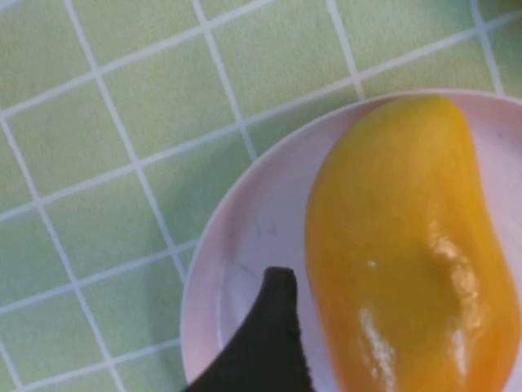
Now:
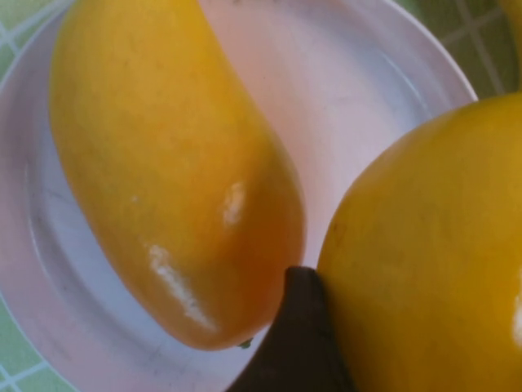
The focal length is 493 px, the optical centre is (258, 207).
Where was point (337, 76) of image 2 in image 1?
out of view
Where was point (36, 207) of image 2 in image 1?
[225, 278]
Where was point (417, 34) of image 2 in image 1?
out of view
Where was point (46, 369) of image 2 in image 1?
out of view
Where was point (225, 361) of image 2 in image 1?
out of view
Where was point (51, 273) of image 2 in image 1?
[224, 341]
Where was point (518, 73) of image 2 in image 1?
out of view
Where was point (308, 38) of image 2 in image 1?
out of view
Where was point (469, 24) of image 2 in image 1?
out of view
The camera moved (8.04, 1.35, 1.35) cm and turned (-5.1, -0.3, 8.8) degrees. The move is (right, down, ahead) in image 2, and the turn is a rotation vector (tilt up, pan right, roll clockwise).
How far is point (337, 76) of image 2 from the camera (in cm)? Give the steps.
Same point in image 1: out of view, so can't triangulate
Depth: about 17.9 cm
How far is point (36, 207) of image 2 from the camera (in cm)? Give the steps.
Same point in image 1: (225, 278)
Lens distortion: small
Corrected for the turn = (225, 278) rotated by (5.1, 0.3, -8.8) degrees = (236, 238)
Parallax in x = 236 - 36 = 200 px
Pixels from centre = 236 - 258 = -22 px
Depth = (focal length * move right - pixels from centre * move ahead) / parallax = (493 * 8.04 - (-22) * 1.35) / 200 = (3963.72 - (-29.7)) / 200 = 3993.42 / 200 = 20.0 cm
